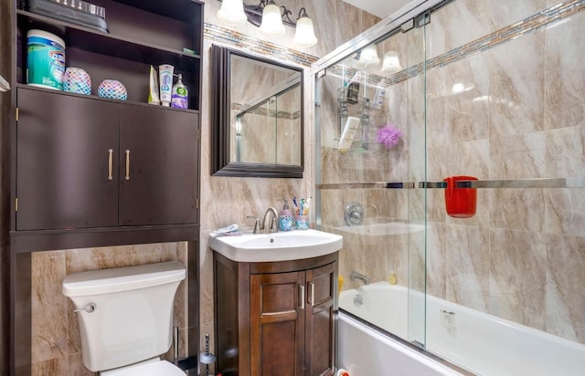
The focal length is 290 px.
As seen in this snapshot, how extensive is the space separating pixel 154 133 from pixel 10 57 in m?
0.61

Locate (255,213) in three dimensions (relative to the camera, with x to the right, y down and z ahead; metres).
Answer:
(-0.24, 0.16, 1.87)

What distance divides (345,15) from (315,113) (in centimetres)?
86

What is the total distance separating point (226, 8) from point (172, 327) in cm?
179

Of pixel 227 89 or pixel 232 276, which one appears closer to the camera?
pixel 232 276

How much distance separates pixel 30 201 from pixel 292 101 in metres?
1.51

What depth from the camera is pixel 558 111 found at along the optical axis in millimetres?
1512

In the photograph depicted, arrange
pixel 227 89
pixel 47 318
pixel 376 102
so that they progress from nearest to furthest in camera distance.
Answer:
pixel 47 318
pixel 227 89
pixel 376 102

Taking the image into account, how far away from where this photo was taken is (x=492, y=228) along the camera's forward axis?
5.86 ft

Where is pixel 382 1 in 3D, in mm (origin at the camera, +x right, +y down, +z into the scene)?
(702, -1458, 2232)

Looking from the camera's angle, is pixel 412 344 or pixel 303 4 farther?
pixel 303 4

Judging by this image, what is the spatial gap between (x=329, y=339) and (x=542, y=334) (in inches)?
44.7

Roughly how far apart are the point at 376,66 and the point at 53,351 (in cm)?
239

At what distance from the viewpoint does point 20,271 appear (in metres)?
1.18

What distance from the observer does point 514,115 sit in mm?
1689

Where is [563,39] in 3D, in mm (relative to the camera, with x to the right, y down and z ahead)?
(1400, -767, 1479)

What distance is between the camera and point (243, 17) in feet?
5.49

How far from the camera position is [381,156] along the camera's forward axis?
6.41 ft

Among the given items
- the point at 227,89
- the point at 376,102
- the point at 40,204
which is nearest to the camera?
the point at 40,204

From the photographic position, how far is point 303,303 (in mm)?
1430

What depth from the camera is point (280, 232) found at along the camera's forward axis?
6.09 feet

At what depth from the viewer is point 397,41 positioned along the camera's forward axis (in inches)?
66.7

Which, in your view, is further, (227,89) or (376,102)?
(376,102)
